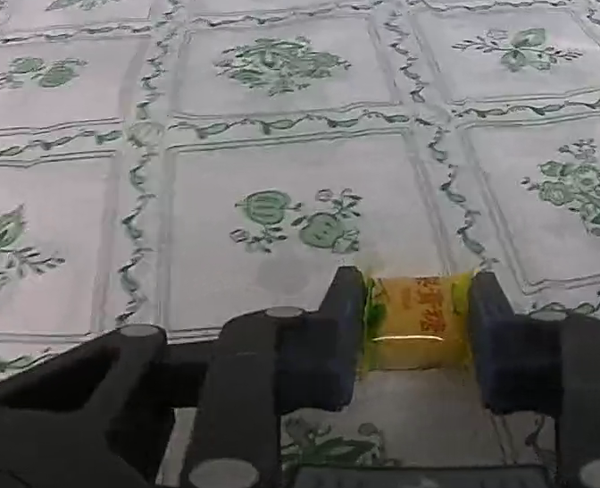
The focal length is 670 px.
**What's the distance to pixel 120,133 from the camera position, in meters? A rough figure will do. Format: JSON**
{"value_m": 0.24}

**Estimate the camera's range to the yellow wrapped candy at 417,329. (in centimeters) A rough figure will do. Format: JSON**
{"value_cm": 15}

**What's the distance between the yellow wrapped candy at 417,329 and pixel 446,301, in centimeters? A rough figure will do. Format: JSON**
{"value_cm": 1}

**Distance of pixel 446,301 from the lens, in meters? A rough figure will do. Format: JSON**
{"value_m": 0.15}

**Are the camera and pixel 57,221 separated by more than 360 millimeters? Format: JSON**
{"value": false}

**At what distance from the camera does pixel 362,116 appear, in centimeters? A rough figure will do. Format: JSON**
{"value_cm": 24}

